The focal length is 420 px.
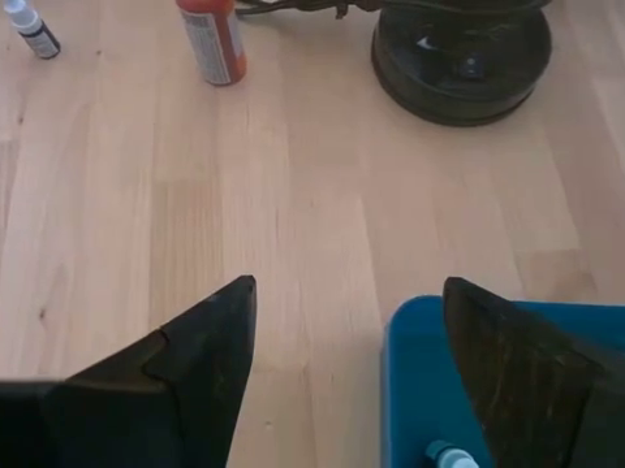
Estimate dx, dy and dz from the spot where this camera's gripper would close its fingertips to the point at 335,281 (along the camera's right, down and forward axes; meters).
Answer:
(0.004, 0.011, 0.156)

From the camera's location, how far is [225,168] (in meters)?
0.291

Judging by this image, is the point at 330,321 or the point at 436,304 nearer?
the point at 436,304

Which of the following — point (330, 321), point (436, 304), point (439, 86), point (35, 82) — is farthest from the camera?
point (35, 82)

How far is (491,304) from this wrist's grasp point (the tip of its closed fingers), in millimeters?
34

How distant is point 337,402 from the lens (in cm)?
24.1

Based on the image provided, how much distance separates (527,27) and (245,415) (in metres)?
0.315

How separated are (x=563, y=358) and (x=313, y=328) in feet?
0.645

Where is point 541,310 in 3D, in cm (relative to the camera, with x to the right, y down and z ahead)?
(11.5, 3.8, 21.2)

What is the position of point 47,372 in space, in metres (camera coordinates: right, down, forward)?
(-0.153, 0.080, 0.244)

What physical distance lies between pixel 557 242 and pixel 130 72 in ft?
1.071

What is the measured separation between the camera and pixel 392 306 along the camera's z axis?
10.24 inches

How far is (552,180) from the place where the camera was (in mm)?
291

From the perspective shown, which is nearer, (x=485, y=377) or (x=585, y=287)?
(x=485, y=377)

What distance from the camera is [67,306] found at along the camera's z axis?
25.7 cm

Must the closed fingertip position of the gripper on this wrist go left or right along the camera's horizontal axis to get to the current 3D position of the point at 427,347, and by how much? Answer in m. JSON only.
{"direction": "right", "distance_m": 0.058}

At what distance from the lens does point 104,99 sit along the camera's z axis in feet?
1.013

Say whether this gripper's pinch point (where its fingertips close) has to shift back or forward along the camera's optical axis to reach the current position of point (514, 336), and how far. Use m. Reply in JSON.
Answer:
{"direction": "back", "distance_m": 0.034}

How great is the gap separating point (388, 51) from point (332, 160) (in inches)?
3.43

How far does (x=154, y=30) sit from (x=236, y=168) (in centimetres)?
14.2

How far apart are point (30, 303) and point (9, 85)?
171mm

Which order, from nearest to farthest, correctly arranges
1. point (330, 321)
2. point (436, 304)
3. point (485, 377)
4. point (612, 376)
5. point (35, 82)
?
point (612, 376) < point (485, 377) < point (436, 304) < point (330, 321) < point (35, 82)

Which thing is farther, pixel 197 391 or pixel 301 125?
pixel 301 125

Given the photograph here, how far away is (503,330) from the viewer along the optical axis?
0.256ft

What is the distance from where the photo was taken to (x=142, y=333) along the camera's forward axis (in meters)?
0.252

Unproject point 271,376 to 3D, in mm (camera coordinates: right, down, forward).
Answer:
(-24, 83, 245)

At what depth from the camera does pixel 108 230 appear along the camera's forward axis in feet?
0.899
